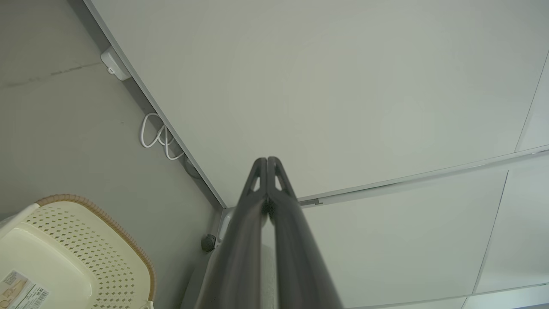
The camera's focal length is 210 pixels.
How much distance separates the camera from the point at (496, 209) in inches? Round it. 35 inches
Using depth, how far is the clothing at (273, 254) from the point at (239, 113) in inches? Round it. The camera can't see the clothing from here.
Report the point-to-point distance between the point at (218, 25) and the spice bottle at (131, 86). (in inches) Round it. I can't answer that: there isn't a spice bottle in the photo.
